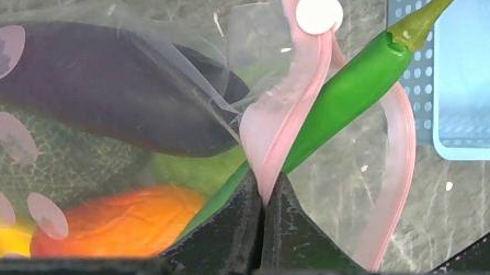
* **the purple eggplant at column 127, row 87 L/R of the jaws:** left
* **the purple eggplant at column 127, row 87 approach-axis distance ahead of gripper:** 5.0 centimetres
